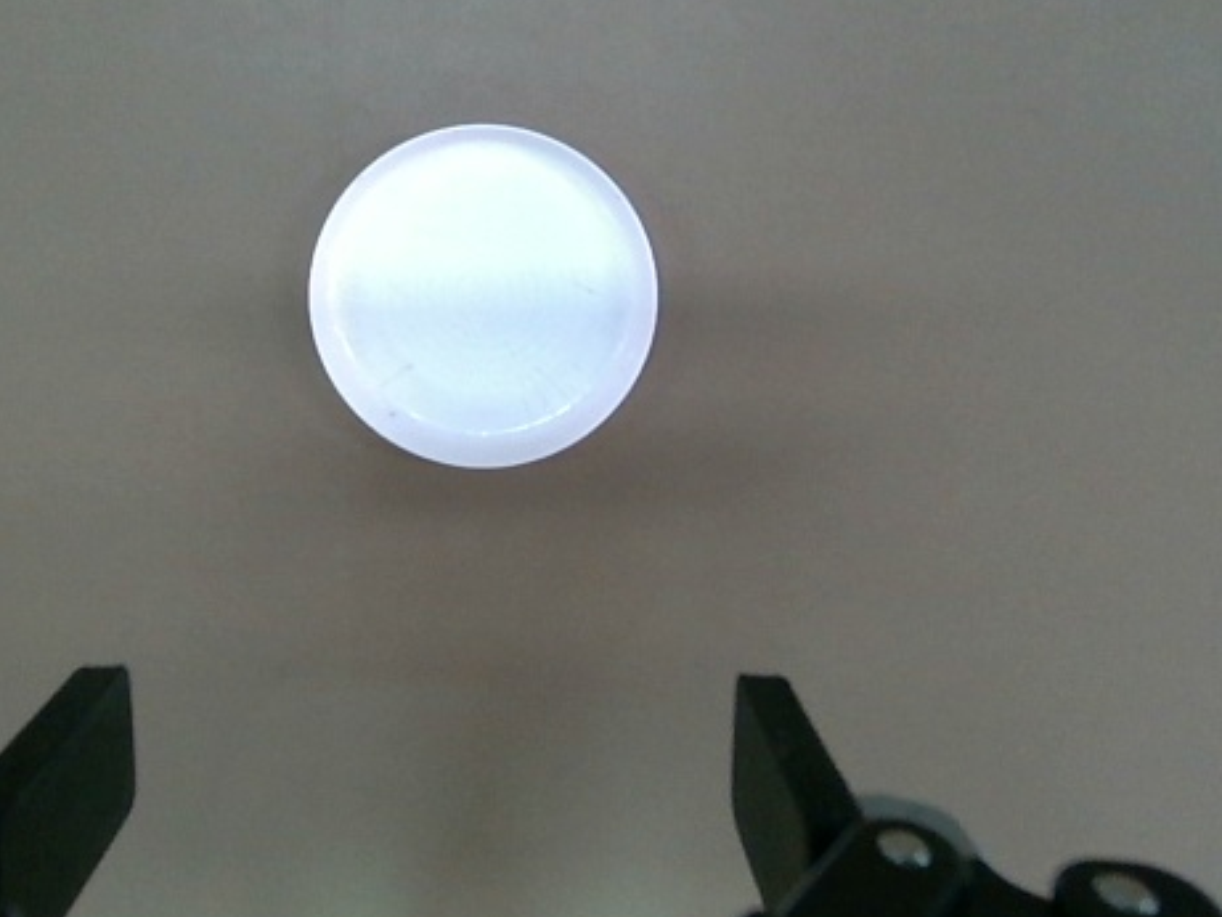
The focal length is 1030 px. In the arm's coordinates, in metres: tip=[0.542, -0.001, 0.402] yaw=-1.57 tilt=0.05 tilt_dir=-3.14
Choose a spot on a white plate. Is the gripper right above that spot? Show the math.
White plate: at (483, 274)
Where the gripper would land: (483, 313)
Offset right in the picture ≈ 0.000 m
Offset up in the picture ≈ 0.022 m
Picture right, in the arm's axes = (cos(yaw), sin(yaw)) = (cos(-1.57), sin(-1.57)) = (0.001, -1.000)
Picture up, in the arm's axes = (-sin(yaw), cos(yaw)) = (1.000, 0.001)
Move = offset right * picture right + offset up * picture up = 0.000 * (0.001, -1.000) + 0.022 * (1.000, 0.001) = (0.022, 0.000) m
New position = tip + move = (0.542, -0.001) + (0.022, 0.000) = (0.564, -0.001) m
Length of the move = sqrt(0.022^2 + 0.000^2) = 0.022 m
Lined up (within 0.02 m)? 0.022 >= 0.02, so no
